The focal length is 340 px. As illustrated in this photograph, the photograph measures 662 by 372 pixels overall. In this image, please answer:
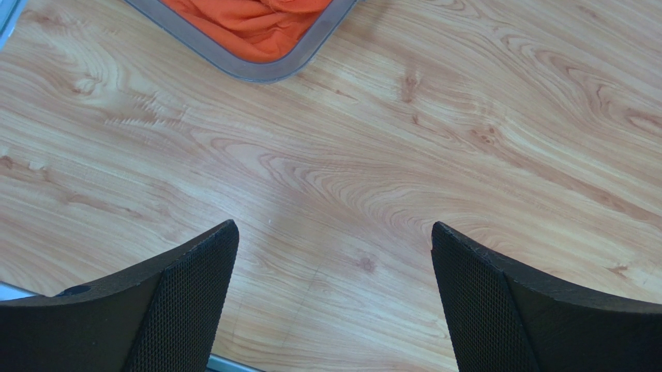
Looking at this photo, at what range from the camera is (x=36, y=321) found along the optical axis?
50 mm

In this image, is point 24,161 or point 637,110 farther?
point 637,110

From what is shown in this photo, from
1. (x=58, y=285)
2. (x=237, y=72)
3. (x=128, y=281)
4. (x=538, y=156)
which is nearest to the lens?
(x=128, y=281)

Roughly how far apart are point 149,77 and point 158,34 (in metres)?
0.038

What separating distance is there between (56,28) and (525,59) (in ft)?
1.399

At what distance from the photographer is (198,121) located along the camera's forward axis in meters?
0.288

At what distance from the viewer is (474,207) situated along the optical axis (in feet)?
1.046

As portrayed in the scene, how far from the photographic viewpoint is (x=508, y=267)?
0.312ft

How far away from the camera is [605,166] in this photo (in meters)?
0.341

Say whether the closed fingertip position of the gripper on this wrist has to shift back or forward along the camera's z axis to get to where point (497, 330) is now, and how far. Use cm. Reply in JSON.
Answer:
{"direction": "back", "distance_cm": 6.0}

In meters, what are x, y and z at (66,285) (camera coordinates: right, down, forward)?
(-0.217, 0.078, 0.267)

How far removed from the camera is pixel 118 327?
68mm

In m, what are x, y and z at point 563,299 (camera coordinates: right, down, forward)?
(0.048, 0.023, 0.070)

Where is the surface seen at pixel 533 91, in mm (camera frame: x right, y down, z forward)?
(199, -99, 334)

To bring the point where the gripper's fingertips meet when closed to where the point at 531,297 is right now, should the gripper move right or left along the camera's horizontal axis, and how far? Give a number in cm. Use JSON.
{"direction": "right", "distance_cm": 4.4}

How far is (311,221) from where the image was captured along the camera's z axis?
297mm

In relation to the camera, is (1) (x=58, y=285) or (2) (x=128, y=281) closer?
(2) (x=128, y=281)

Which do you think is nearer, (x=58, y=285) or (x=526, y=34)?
(x=58, y=285)

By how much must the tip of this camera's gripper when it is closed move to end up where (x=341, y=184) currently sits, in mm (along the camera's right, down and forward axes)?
(6, -23, 153)

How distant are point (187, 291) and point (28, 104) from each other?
28.6cm

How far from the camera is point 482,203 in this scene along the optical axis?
32.0 cm

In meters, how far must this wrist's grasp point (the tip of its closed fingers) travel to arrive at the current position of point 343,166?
0.159

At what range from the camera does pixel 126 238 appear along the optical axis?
275 mm

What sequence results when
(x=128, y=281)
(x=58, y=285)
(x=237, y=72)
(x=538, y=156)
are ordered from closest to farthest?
(x=128, y=281) → (x=237, y=72) → (x=58, y=285) → (x=538, y=156)

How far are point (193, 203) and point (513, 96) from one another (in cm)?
31.8

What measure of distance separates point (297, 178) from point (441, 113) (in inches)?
5.93

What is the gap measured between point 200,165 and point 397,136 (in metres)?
0.178
